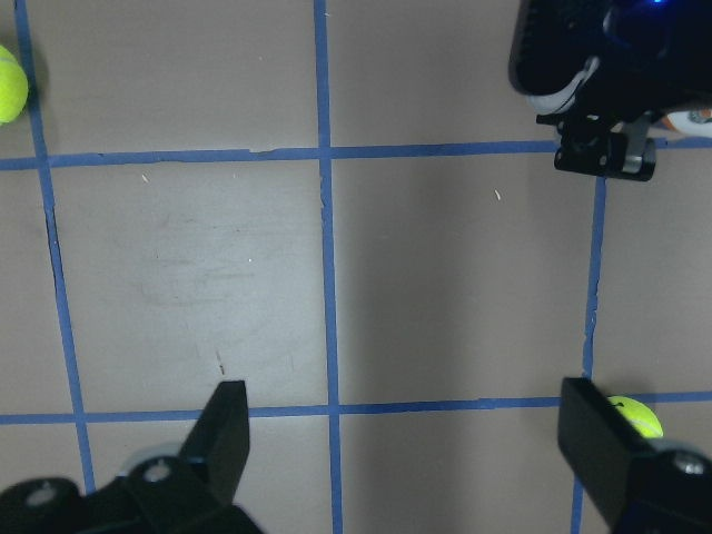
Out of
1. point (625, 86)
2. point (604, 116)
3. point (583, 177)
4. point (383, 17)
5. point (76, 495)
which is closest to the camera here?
point (76, 495)

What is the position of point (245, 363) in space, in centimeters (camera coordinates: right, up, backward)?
(-11.0, -9.0, -47.8)

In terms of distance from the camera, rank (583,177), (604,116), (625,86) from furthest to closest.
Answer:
(583,177) > (604,116) > (625,86)

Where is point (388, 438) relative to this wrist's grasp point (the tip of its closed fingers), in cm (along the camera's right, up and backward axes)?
(1.1, -12.7, -33.8)

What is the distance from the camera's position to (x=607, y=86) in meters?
0.238

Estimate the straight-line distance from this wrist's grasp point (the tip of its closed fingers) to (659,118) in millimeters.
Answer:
182

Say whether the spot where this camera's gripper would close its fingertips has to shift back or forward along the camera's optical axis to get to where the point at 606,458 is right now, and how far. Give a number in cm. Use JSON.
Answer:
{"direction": "back", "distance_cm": 4.4}

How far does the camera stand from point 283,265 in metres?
0.460

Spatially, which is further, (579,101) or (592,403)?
(579,101)

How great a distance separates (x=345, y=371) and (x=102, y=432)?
23.6cm

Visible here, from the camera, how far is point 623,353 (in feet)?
1.594

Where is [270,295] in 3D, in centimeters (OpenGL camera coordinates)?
(-8.4, -2.7, -46.5)

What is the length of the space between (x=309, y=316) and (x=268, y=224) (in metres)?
0.091

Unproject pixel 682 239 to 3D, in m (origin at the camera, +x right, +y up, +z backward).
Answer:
(0.285, 0.023, -0.465)

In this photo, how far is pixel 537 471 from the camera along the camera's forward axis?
0.509 meters

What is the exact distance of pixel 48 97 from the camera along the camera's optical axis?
0.425 m

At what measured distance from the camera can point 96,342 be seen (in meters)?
0.469

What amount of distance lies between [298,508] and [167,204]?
0.317 metres

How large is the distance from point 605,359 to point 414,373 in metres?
0.180

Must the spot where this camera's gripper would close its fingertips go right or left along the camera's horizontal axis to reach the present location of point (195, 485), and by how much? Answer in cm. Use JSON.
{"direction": "left", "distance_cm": 4.3}

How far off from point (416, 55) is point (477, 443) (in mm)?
358

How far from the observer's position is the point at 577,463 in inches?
5.18

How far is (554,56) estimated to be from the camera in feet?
0.658

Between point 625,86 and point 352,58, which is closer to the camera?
point 625,86

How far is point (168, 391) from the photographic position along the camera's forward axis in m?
0.481

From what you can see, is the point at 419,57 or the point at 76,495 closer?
the point at 76,495

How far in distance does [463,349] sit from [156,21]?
382 millimetres
